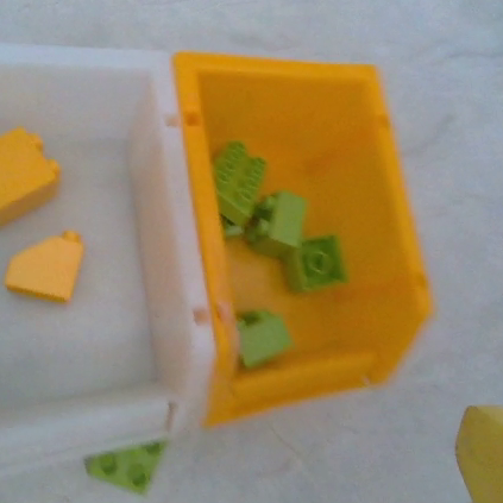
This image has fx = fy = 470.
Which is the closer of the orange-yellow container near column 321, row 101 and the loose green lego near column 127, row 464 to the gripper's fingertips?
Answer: loose green lego
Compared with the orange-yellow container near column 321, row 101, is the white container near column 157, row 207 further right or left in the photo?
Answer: left
